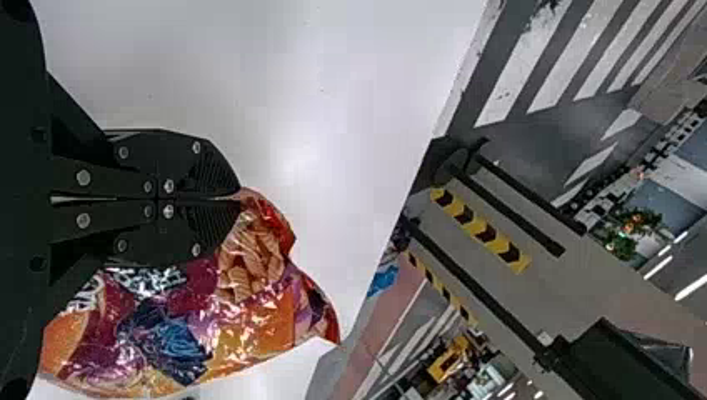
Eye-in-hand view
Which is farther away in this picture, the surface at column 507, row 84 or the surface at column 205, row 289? the surface at column 507, row 84
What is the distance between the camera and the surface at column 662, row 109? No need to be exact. around 490 cm
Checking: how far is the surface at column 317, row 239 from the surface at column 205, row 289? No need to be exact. around 25 cm
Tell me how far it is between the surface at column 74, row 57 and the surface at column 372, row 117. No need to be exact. around 26 cm
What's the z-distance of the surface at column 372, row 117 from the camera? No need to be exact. around 39 cm
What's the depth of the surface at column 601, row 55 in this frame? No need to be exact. around 302 cm
